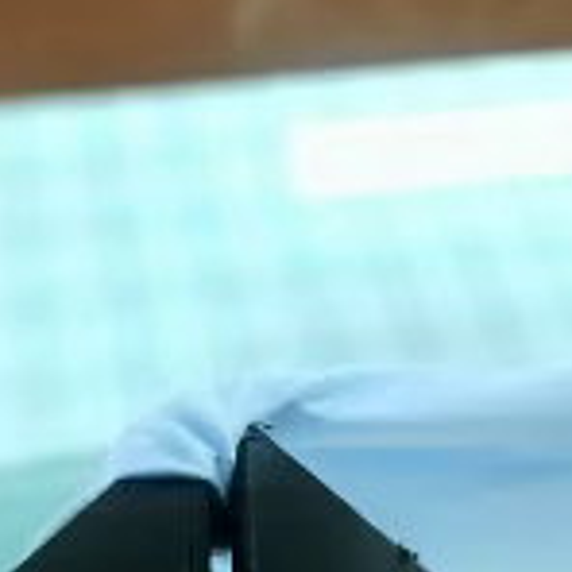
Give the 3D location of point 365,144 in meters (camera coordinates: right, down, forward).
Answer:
(0.074, -0.132, 0.879)

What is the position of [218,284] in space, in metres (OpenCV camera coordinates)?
(-0.057, -0.002, 0.776)

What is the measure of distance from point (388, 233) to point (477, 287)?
0.09m

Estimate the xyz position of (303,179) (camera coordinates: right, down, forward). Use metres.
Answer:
(0.016, -0.096, 0.847)

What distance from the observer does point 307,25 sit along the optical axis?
2.916 feet

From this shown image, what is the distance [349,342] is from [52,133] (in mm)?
326

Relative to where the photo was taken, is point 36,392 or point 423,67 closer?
point 36,392

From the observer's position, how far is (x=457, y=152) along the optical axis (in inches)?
35.11

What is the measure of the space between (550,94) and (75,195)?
484 mm

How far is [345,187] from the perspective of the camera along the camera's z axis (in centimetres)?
85.0

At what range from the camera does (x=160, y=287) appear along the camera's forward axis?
76.6cm

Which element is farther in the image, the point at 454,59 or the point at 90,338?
the point at 454,59

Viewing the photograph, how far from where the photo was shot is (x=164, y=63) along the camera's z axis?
2.865 feet

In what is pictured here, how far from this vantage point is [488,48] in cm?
95.5

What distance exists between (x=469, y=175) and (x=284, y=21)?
0.23 m

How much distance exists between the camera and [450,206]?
857 mm

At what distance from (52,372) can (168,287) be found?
0.395 ft

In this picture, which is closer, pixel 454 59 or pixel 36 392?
pixel 36 392

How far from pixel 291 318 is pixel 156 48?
0.29m

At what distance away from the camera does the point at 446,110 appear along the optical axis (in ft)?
3.01

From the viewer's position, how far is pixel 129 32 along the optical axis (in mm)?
845
